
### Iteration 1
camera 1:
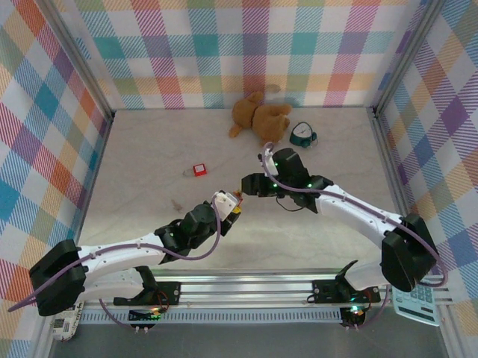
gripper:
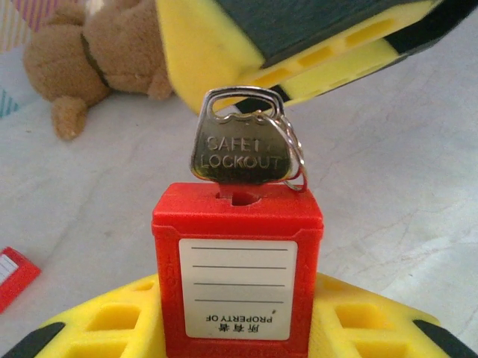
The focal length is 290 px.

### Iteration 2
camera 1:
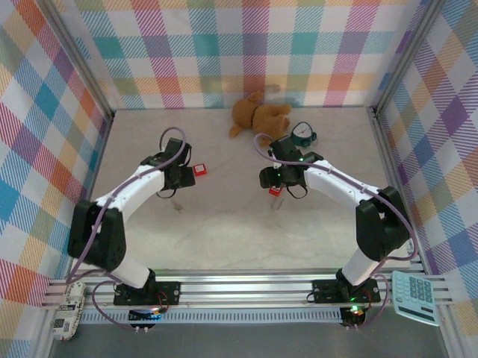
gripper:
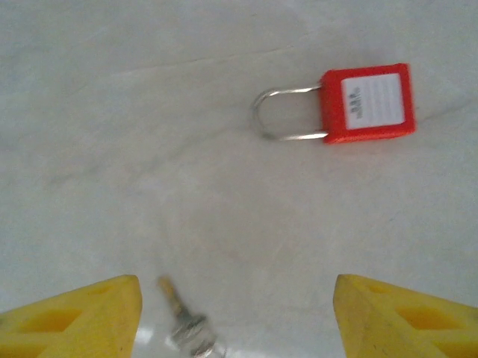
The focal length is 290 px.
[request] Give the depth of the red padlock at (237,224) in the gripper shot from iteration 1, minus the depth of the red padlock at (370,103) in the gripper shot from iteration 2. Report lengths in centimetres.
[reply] -9.1
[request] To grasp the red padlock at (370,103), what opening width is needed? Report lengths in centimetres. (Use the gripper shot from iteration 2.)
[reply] 3.9
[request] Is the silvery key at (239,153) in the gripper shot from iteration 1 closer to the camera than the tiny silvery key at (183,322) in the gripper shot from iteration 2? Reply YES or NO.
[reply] YES
